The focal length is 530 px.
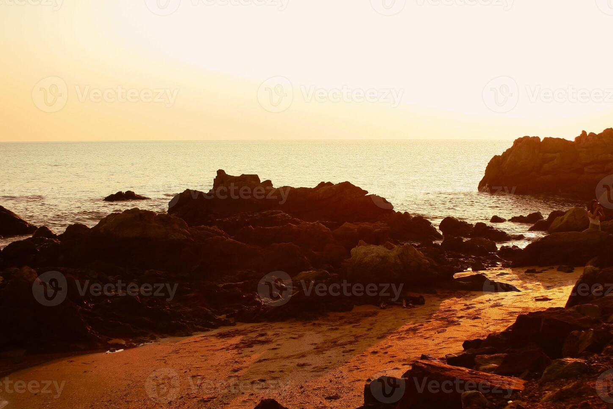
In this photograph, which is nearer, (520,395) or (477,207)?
(520,395)

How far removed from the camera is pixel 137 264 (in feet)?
66.7

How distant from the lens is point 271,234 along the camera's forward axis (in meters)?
23.5

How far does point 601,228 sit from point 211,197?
2262 centimetres

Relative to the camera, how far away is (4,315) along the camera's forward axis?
13069 mm

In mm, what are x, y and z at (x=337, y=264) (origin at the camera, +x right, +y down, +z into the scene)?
(1248, 2407, 21206)

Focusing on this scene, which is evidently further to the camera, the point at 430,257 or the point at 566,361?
the point at 430,257

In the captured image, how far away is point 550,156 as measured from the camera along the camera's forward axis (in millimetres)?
62278

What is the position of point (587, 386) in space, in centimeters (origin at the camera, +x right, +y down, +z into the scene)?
(343, 222, 647)

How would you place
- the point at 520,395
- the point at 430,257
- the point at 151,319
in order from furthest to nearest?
the point at 430,257, the point at 151,319, the point at 520,395

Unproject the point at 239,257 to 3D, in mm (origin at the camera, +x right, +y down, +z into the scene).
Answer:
(-2625, 2063, 20644)

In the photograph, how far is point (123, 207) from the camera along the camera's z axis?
4793cm

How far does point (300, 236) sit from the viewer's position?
23.3 meters

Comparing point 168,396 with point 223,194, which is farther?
point 223,194

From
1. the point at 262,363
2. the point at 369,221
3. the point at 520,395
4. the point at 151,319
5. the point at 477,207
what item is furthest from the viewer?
the point at 477,207

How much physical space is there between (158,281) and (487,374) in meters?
13.3

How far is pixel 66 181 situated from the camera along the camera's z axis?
7568cm

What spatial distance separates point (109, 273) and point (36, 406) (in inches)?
371

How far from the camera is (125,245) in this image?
21.0m

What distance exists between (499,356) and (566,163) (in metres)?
59.0

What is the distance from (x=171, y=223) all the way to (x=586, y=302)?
15571mm

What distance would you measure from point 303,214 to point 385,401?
24.6 m

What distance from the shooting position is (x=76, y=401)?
10034 millimetres
